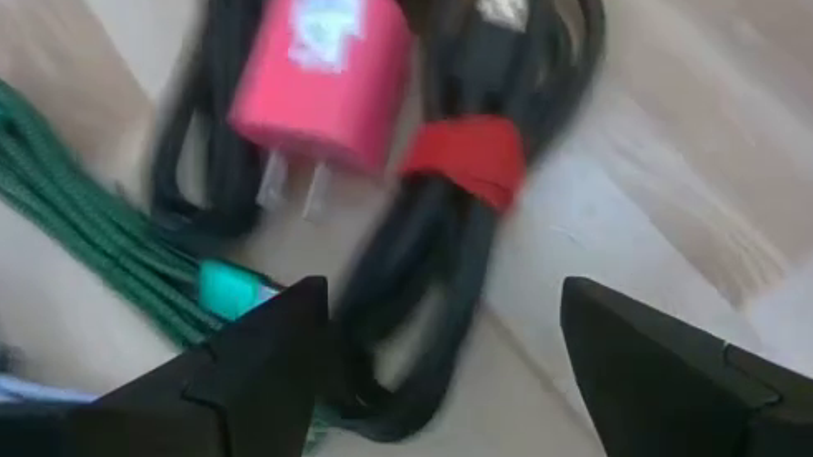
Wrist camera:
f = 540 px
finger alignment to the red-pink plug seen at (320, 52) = 2.8 centimeters left, 4.5 centimeters up.
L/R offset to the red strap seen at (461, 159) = 0.3 centimeters right.
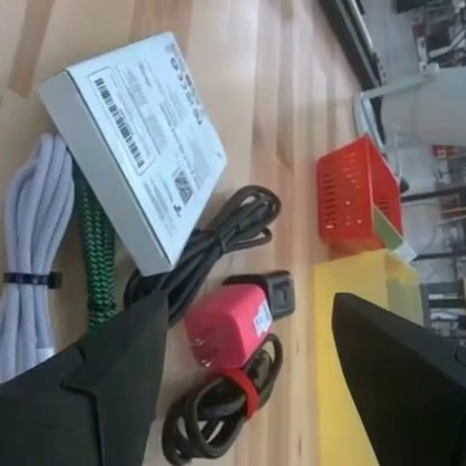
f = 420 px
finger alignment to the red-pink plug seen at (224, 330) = 0.5 centimeters left, 6.8 centimeters down.
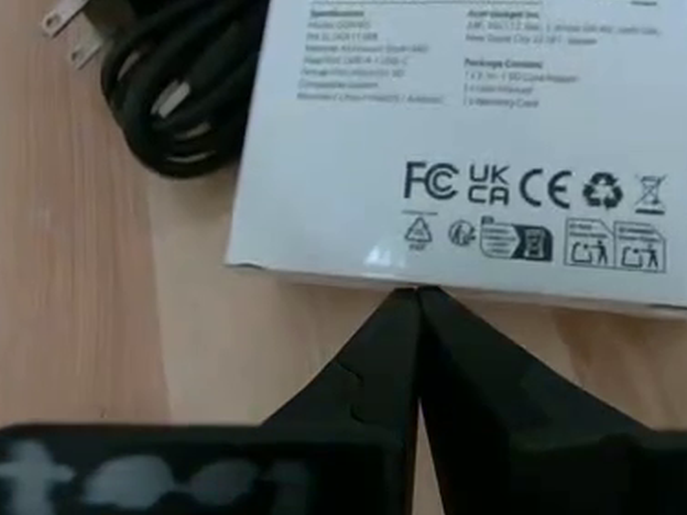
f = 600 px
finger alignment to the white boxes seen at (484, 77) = 1.2 centimeters right, 4.1 centimeters up.
